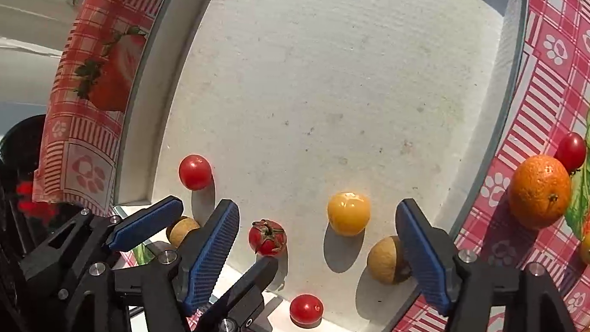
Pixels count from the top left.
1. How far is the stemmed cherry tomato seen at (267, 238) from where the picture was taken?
13.2 cm
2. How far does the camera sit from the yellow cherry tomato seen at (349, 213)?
12.2 cm
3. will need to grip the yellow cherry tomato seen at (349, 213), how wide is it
2.2 cm
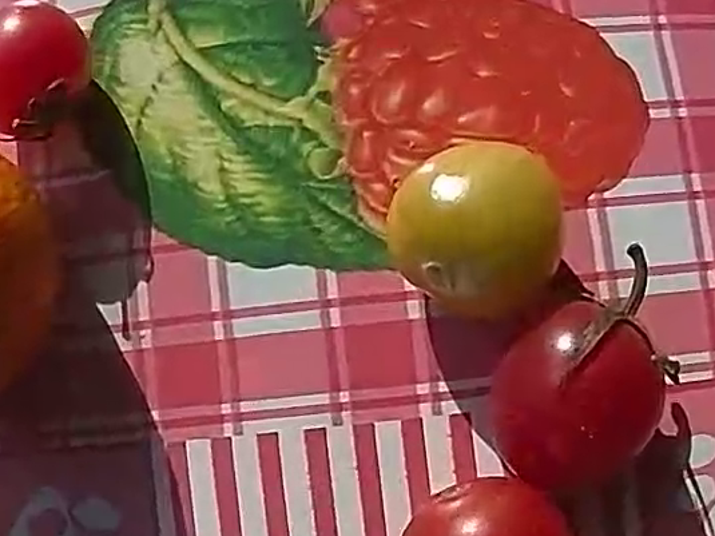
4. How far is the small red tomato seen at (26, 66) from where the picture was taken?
10.0 cm
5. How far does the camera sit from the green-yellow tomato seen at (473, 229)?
9.5 cm
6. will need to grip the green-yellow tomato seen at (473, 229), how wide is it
2.1 cm
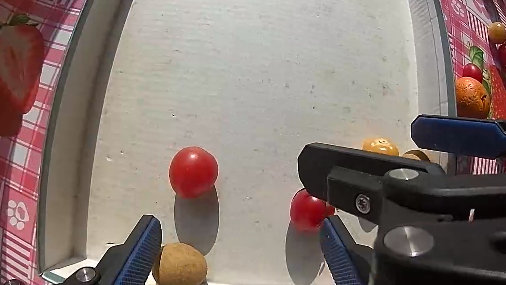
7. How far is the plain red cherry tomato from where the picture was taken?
12.1 cm
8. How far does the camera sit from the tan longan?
11.3 cm
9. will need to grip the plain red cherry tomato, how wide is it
2.2 cm
